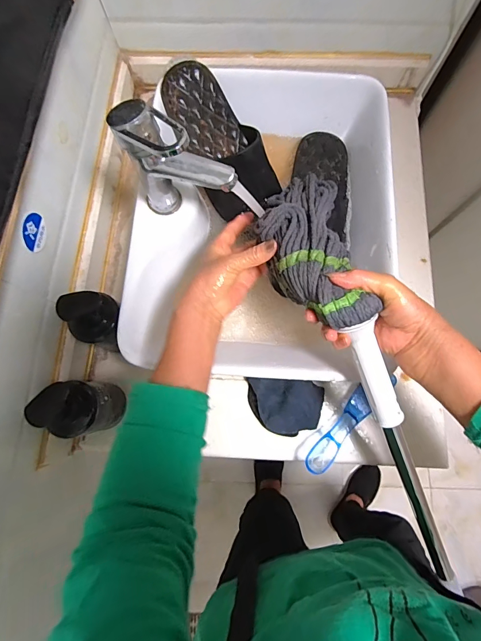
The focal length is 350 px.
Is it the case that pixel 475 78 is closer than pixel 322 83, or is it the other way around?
pixel 322 83

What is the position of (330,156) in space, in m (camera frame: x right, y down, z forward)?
(0.152, -0.277, 0.573)

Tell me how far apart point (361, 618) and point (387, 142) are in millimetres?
547

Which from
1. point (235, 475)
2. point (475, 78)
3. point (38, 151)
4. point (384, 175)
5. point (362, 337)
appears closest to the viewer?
point (362, 337)

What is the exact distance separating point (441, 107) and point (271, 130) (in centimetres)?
39.8

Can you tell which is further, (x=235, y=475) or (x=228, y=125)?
(x=235, y=475)

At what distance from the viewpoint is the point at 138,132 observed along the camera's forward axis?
0.337 m

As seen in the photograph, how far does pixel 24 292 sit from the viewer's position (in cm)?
44.4

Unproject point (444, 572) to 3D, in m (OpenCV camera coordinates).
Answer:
(0.277, 0.339, 0.495)

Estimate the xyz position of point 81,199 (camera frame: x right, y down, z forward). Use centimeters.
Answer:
(-24.9, -19.3, 55.5)

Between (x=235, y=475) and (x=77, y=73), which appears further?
(x=235, y=475)

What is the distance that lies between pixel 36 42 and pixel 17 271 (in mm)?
249

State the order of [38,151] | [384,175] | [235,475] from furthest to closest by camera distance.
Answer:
[235,475]
[384,175]
[38,151]

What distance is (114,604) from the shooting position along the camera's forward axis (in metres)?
0.225

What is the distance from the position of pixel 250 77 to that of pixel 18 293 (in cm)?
48.8

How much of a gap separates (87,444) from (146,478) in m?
0.320

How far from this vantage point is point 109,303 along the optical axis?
48.9 cm

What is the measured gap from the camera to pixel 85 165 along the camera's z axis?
1.820ft

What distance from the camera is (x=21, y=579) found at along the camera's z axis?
0.469 meters

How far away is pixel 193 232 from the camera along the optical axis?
51.4 centimetres

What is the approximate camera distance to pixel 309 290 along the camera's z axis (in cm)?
36.4

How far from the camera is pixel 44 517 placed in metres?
0.508

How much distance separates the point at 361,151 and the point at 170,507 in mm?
558
